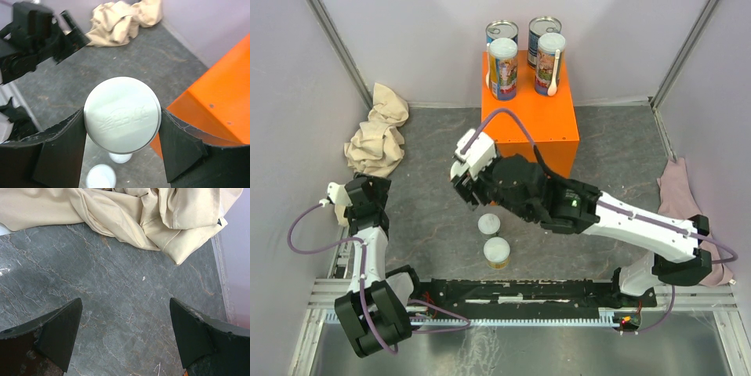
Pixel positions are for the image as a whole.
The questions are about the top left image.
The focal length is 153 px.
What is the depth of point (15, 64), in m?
0.27
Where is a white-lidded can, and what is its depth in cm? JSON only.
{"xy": [122, 113], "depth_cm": 13.0}
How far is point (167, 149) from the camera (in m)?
0.11
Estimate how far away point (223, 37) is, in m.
0.59
